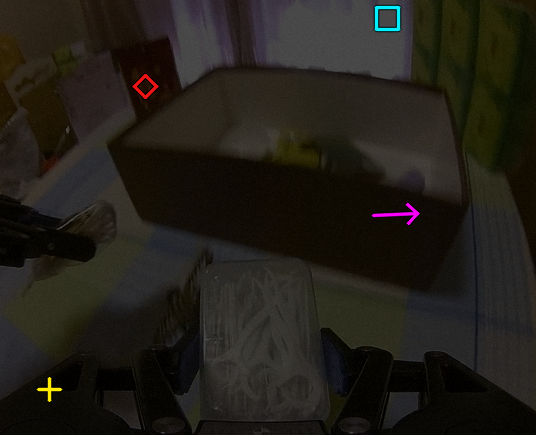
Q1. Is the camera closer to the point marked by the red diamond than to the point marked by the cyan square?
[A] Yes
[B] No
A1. [A] Yes

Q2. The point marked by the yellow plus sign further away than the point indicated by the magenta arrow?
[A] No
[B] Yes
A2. [A] No

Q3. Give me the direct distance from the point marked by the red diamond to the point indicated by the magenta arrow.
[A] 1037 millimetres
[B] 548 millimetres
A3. [B] 548 millimetres

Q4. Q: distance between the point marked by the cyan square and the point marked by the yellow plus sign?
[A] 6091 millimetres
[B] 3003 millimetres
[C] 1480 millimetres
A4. [C] 1480 millimetres

